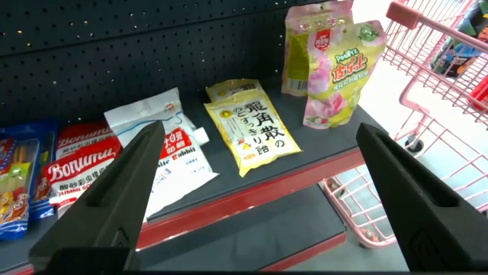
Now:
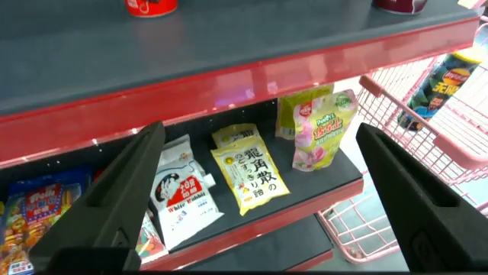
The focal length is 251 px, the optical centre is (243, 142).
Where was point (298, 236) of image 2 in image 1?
[306, 217]
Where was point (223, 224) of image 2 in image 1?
[218, 186]
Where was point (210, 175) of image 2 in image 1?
[202, 129]
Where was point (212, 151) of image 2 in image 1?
[205, 105]
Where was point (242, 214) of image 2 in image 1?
[241, 175]
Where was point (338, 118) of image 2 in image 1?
[362, 55]
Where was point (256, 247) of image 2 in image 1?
[258, 230]
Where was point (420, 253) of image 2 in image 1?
on the gripper
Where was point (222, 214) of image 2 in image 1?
[216, 174]
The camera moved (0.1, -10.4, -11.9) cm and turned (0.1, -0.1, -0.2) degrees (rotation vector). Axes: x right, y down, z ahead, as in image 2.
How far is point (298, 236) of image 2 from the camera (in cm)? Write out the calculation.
In image 1: (306, 217)
Lens distortion: small
Corrected for the turn = (306, 217) rotated by (-0.1, 0.1, 0.2) degrees = (306, 218)
Parallax in y = 218 - 236 = -18 px
Pixels from centre = 218 - 142 = 76 px
Depth = (focal length * move down - pixels from centre * move ahead) / parallax = (251 * (-10.4) - 76 * (-11.9)) / (-18) = (-2610.4 - (-904.4)) / (-18) = -1706 / (-18) = 94.8 cm
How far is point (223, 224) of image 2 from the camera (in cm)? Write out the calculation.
In image 1: (218, 186)
Lens distortion: small
Corrected for the turn = (218, 186) rotated by (-0.1, 0.1, 0.2) degrees = (218, 186)
Parallax in y = 186 - 224 = -38 px
Pixels from centre = 186 - 142 = 44 px
Depth = (focal length * move down - pixels from centre * move ahead) / parallax = (251 * (-10.4) - 44 * (-11.9)) / (-38) = (-2610.4 - (-523.6)) / (-38) = -2086.8 / (-38) = 54.9 cm
